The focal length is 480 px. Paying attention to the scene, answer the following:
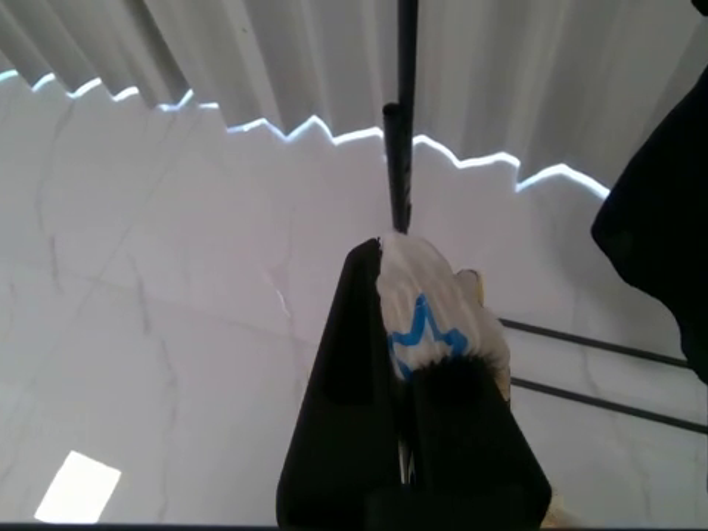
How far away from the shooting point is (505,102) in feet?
4.10

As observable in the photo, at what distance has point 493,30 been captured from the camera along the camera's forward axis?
107.2cm

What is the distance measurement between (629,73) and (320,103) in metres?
0.80

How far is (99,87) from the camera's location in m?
1.73

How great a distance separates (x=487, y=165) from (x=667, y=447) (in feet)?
2.76

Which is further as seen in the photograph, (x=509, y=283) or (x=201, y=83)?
(x=201, y=83)

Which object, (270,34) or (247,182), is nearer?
(270,34)

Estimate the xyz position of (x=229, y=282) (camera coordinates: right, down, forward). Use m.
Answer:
(-0.349, 0.049, 1.338)

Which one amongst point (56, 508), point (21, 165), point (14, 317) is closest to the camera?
point (56, 508)

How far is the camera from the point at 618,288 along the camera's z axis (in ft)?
4.00

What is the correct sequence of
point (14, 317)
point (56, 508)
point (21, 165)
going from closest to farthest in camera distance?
point (56, 508) < point (14, 317) < point (21, 165)

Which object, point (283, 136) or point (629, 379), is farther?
point (283, 136)

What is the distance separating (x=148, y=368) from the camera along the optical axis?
125.1 centimetres

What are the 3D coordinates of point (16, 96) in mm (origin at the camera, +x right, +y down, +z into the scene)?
(-1275, -640, 1755)

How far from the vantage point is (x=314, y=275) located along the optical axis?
132.2 centimetres

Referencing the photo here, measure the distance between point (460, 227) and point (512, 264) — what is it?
17.3 centimetres

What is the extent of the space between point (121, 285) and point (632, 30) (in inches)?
55.79

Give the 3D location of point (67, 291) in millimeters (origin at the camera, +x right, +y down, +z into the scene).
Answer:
(-846, 77, 1378)

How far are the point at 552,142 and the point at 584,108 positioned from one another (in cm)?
13.0

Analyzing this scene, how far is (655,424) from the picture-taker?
1.07 m

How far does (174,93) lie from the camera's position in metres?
1.63

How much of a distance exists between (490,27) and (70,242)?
4.369 feet

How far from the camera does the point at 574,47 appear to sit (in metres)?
1.05
